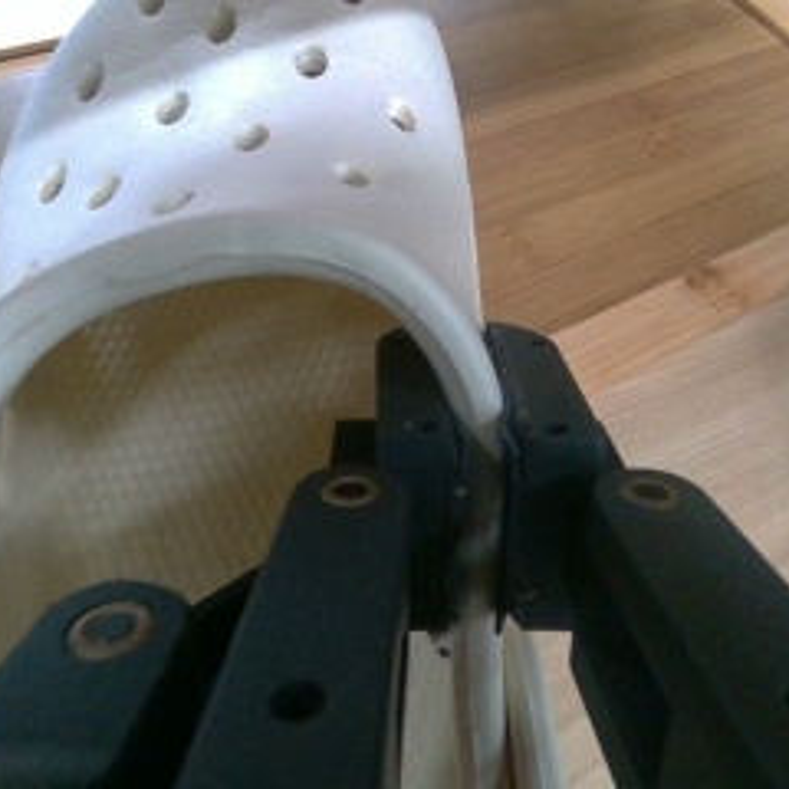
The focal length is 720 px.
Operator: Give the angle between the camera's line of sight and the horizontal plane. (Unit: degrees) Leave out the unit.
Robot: 60
